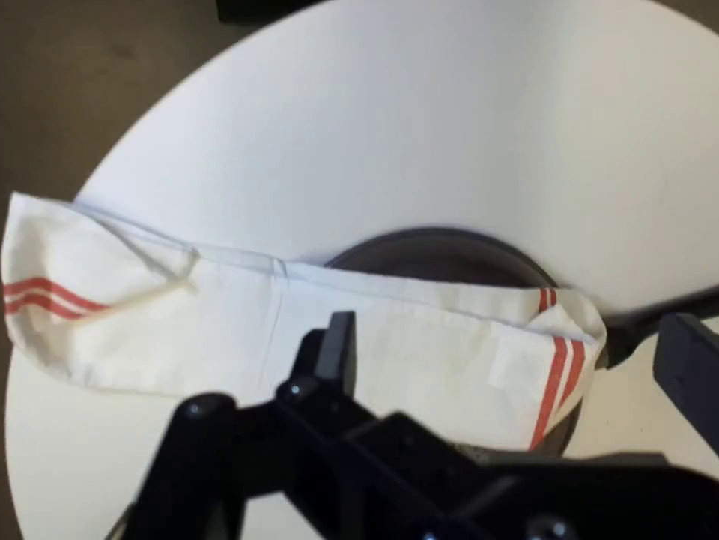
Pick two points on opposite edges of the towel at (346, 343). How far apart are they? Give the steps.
Physical size: about 51.0 cm
Endpoints: (4, 284), (589, 386)
Apparent size = sqrt((589 - 4)^2 + (386 - 284)^2) = 594 px
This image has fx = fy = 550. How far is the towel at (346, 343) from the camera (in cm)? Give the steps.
Distance from the camera = focal length * physical size / apparent size = 550 * 51.0 / 594 = 47.2 cm
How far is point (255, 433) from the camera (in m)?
0.108
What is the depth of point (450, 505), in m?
0.079
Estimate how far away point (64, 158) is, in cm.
124.2
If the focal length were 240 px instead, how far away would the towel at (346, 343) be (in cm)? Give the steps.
Distance from the camera = focal length * physical size / apparent size = 240 * 51.0 / 594 = 20.6 cm
